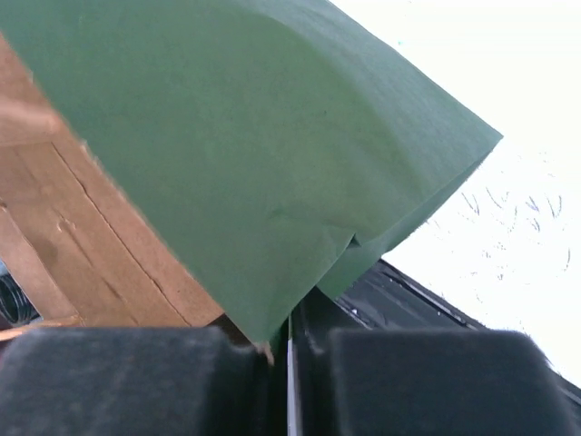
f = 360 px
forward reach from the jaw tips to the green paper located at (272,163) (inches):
0.5
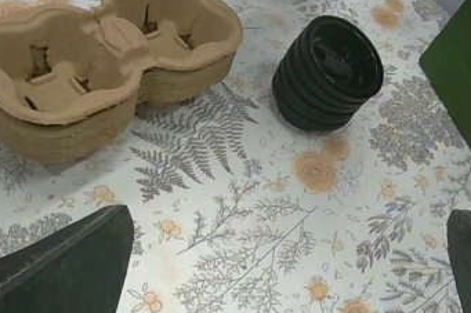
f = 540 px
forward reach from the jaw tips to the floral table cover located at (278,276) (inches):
5.0
